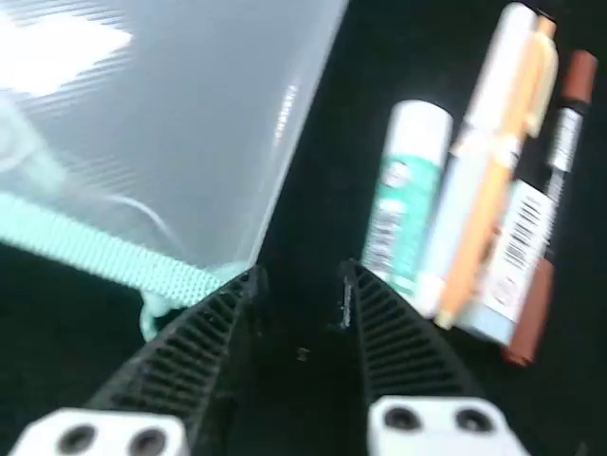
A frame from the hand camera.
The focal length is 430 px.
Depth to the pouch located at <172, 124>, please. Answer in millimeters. 163
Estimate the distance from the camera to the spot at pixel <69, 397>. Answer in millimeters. 140
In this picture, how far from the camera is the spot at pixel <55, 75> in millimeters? 158
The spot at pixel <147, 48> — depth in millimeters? 167
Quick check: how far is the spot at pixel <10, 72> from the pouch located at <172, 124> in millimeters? 59
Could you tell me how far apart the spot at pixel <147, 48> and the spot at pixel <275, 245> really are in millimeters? 91
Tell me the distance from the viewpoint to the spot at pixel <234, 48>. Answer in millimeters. 173
